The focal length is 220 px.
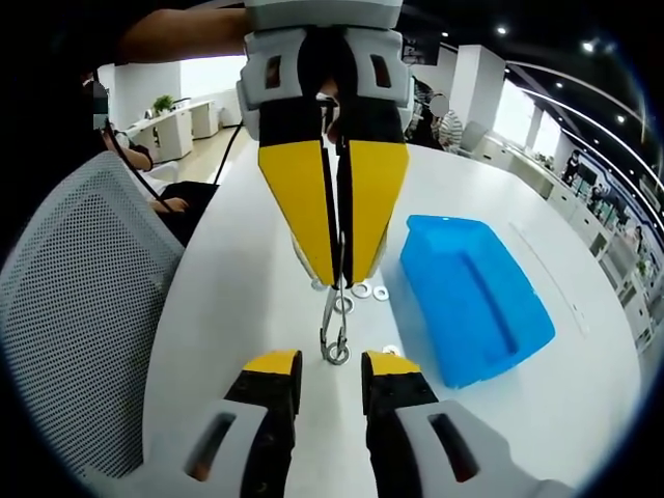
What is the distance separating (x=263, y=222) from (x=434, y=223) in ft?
0.663

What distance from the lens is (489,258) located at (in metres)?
0.214

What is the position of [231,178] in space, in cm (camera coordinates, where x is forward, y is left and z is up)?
(34.7, 18.2, 13.4)

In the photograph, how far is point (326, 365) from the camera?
0.148 meters

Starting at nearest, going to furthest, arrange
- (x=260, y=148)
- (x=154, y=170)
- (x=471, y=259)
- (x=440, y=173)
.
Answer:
(x=260, y=148) < (x=471, y=259) < (x=440, y=173) < (x=154, y=170)

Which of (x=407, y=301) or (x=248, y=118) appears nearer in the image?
(x=248, y=118)

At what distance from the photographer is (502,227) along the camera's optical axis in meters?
0.336

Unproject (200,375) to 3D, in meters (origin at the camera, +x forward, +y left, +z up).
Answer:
(0.125, 0.101, -0.092)

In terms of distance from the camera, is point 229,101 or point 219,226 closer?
point 219,226

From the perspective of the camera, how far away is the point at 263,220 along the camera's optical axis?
0.874 feet

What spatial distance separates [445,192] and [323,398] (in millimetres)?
425

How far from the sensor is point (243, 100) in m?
0.067

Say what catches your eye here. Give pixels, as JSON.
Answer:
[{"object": "thin metal tweezers", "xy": [334, 301]}]

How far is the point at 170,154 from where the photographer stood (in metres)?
2.304

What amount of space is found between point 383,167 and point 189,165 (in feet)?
9.894

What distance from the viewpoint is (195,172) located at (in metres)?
2.020

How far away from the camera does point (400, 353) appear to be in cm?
15.9

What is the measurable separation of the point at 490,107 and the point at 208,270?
4.823 meters
